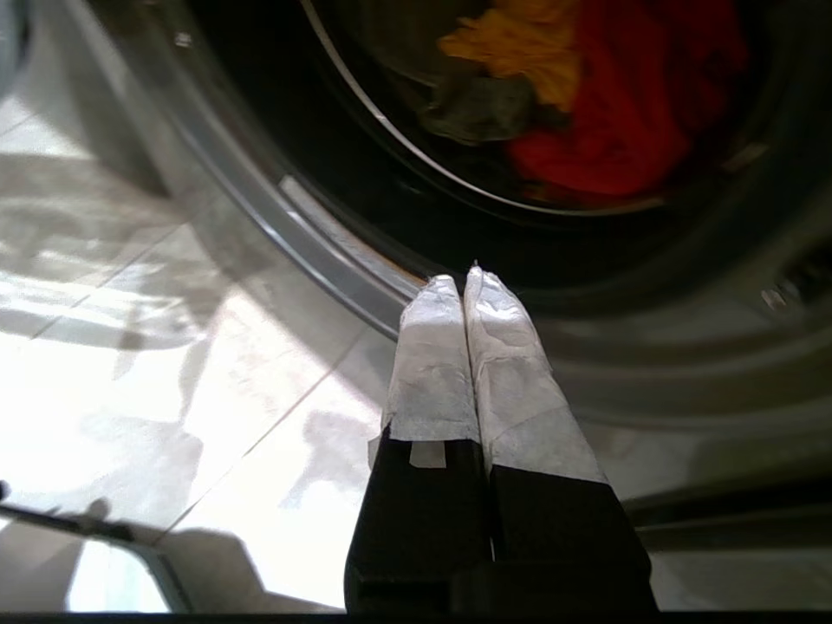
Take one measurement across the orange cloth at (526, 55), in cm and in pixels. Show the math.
Actual size ~ 13.7 cm
Opposite edges: (450, 55), (579, 55)
Size in pixels = 579 - 450 = 129 px
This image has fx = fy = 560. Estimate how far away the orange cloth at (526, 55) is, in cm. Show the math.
Distance from the camera = focal length * actual size / size in pixels = 560 * 13.7 / 129 = 59.5 cm
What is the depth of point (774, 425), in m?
0.264
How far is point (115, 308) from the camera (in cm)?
78.5
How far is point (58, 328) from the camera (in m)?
0.769
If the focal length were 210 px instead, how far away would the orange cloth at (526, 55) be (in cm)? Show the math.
Distance from the camera = focal length * actual size / size in pixels = 210 * 13.7 / 129 = 22.3 cm
